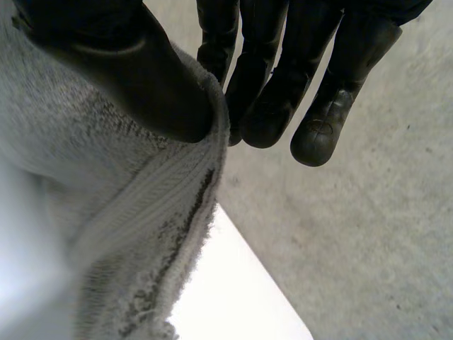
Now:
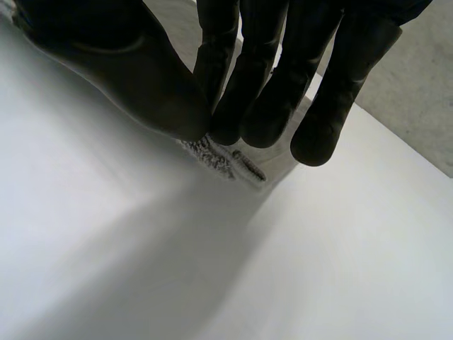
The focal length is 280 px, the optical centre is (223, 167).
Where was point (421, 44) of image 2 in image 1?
[279, 192]
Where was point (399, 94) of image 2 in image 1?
[261, 223]
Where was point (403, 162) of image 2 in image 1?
[250, 282]
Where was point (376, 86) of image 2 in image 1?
[246, 211]
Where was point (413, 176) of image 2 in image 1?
[254, 296]
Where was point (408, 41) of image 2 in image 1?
[271, 187]
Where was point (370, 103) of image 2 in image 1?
[240, 222]
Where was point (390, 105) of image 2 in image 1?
[254, 229]
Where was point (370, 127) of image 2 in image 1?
[234, 245]
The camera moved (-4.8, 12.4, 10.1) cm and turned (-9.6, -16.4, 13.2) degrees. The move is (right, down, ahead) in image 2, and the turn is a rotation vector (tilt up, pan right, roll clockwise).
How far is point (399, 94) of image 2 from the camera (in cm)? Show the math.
Match in image 1: (261, 223)
Lens distortion: small
Without the rotation = (261, 223) rotated by (9.6, 16.4, -13.2) degrees = (354, 158)
Parallax in y = 158 - 94 = 64 px
Pixels from centre = 158 - 167 = -9 px
Depth = (focal length * move down - pixels from centre * move ahead) / parallax = (280 * 12.4 - (-9) * 10.1) / 64 = (3472 - (-90.9)) / 64 = 3562.9 / 64 = 55.7 cm
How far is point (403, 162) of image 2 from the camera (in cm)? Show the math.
Match in image 1: (250, 282)
Lens distortion: small
Without the rotation = (250, 282) rotated by (9.6, 16.4, -13.2) degrees = (353, 219)
Parallax in y = 219 - 162 = 57 px
Pixels from centre = 219 - 167 = 52 px
Depth = (focal length * move down - pixels from centre * move ahead) / parallax = (280 * 12.4 - 52 * 10.1) / 57 = (3472 - 525.2) / 57 = 2946.8 / 57 = 51.7 cm
